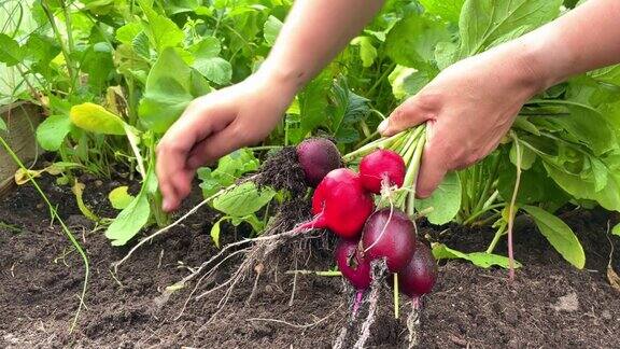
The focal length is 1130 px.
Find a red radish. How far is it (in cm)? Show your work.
Position in the image: (340, 204)
Edge pixels: (334, 233), (351, 170)
Size in pixels = sqrt((351 - 334)**2 + (233 - 170)**2) = 65 px
True size ~ 4.1 cm
Distance = focal length * true size / size in pixels = 1130 * 4.1 / 65 = 71.3 cm
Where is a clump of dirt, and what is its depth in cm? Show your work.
Position in the image: (283, 172)
Edge pixels: (265, 161), (307, 189)
Size in pixels = sqrt((307 - 265)**2 + (189 - 161)**2) = 50 px
True size ~ 3.4 cm
Distance = focal length * true size / size in pixels = 1130 * 3.4 / 50 = 76.8 cm
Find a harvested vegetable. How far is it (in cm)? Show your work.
Position in the image: (390, 238)
Edge pixels: (381, 209), (398, 270)
Size in pixels = sqrt((398 - 381)**2 + (270 - 209)**2) = 63 px
True size ~ 3.9 cm
Distance = focal length * true size / size in pixels = 1130 * 3.9 / 63 = 70.0 cm
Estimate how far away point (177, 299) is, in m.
0.841
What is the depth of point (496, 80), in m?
0.682
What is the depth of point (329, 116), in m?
0.902
